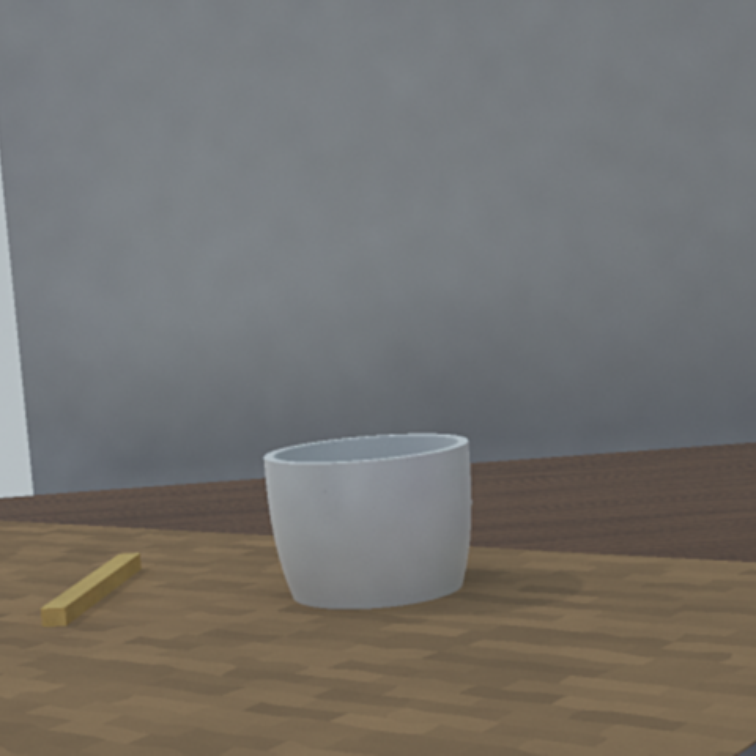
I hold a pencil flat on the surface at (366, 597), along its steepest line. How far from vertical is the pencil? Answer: 16 deg
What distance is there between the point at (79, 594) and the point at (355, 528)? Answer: 5 in
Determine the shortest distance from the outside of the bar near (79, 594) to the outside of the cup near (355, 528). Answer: 3 in
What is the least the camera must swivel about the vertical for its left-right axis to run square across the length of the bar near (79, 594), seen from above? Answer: 8 deg
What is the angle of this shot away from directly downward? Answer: 85 deg
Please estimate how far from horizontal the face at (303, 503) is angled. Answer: 88 deg
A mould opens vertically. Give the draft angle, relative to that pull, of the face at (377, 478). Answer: 0 deg
